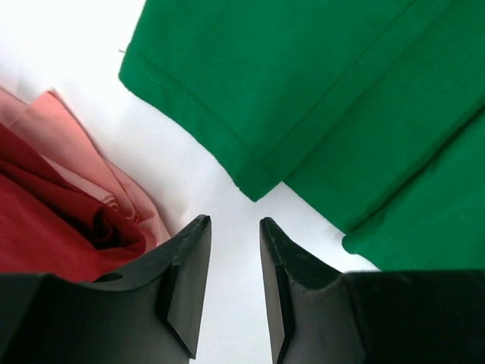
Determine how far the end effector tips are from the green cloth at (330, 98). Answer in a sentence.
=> Distance from the claw tips to the green cloth at (330, 98) is estimated at 7.7 centimeters.
